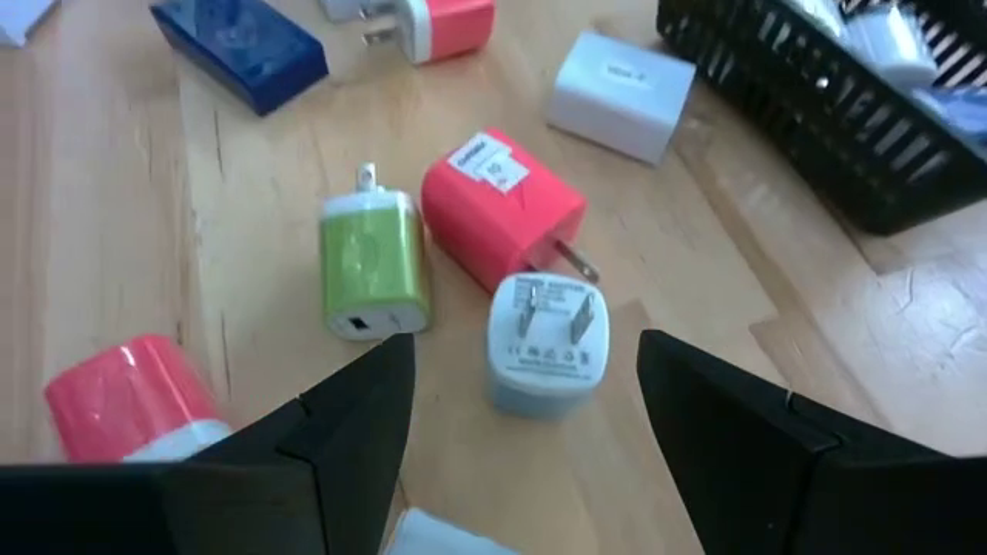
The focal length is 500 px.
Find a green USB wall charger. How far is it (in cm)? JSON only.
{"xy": [372, 233], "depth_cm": 13.8}
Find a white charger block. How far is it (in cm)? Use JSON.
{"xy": [622, 84], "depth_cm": 18.1}
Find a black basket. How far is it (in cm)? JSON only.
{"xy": [872, 148], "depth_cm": 16.7}
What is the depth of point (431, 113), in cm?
19.8
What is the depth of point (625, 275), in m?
0.17
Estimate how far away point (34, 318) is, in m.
0.15
